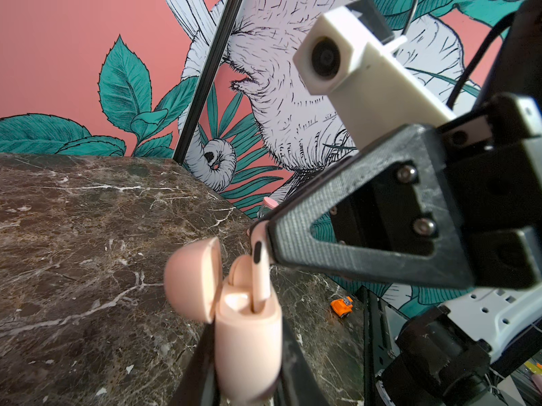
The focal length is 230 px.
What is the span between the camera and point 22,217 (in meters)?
0.289

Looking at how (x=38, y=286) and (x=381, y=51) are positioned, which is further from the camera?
(x=38, y=286)

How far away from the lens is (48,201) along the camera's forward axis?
335 millimetres

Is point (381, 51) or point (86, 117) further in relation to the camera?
point (86, 117)

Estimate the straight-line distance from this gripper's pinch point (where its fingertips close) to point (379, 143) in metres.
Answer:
0.090

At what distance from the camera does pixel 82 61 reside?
441 mm

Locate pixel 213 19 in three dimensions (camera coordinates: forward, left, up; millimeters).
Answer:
(672, 180, 532)

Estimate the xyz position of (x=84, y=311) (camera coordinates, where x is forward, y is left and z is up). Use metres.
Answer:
(0.242, 0.214, -0.116)

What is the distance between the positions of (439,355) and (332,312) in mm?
203

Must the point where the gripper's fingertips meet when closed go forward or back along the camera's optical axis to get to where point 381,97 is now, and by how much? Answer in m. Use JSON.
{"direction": "forward", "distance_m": 0.036}

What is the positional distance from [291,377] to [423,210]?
7.7cm

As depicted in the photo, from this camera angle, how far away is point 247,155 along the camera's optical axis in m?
0.750

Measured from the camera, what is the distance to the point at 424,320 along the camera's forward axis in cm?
34.2

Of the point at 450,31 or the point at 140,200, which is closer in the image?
the point at 140,200

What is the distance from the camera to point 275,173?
72.5cm

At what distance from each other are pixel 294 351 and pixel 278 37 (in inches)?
30.58

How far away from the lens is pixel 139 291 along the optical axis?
11.78 inches

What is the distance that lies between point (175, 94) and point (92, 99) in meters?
0.249

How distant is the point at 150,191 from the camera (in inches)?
20.42

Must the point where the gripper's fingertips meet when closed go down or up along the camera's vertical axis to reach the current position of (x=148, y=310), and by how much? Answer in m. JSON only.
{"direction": "down", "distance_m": 0.083}

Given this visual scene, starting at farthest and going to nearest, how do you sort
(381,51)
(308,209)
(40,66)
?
(40,66) > (381,51) > (308,209)

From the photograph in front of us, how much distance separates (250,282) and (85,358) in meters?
0.249

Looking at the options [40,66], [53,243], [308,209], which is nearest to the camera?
[308,209]

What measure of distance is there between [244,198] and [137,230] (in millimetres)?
417

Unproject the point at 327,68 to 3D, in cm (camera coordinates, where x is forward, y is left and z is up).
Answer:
(13.4, -3.1, 7.3)

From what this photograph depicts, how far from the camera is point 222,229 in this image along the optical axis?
1.779ft

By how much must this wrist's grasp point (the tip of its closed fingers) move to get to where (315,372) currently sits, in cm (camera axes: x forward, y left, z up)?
(25.5, -7.4, -18.3)
